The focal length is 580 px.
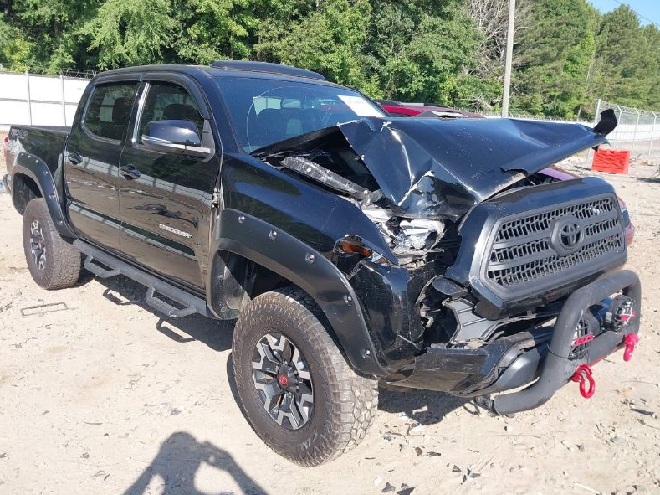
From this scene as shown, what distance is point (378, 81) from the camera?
3459cm

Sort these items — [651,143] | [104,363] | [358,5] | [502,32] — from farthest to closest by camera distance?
[502,32]
[358,5]
[651,143]
[104,363]

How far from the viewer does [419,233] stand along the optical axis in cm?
279

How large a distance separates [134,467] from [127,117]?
2480 mm

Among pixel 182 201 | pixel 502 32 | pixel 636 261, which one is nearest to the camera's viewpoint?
pixel 182 201

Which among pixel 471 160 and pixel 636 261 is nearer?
pixel 471 160

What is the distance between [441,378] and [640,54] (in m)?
82.7

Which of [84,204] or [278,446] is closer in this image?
[278,446]

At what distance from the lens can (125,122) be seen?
14.0ft

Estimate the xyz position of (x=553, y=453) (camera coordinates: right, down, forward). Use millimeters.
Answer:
(1260, 1162, 3278)

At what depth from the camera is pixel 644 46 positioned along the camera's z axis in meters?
73.9

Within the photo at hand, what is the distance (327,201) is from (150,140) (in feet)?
4.12

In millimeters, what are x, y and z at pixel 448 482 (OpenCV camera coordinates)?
(625, 1232, 3048)

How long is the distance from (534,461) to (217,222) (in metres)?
2.22

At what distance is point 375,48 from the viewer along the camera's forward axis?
3401cm

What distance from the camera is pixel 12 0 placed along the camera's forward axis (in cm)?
3167

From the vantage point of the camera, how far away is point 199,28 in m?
26.3

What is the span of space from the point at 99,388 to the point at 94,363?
0.41 m

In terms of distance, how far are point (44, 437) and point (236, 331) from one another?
1297mm

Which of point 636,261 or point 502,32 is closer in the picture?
point 636,261

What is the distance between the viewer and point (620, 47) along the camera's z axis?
225 ft

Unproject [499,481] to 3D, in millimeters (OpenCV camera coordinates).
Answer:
(890, 1224, 3041)

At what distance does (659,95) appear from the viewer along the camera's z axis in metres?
77.2
